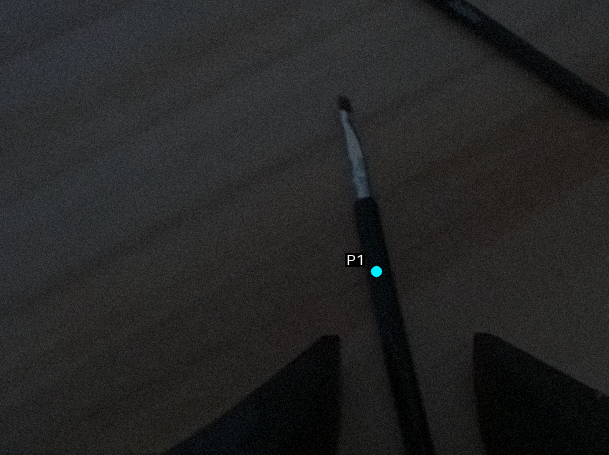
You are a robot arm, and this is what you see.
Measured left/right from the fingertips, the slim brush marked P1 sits 0.8 cm to the left.
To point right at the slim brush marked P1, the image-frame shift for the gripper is up.
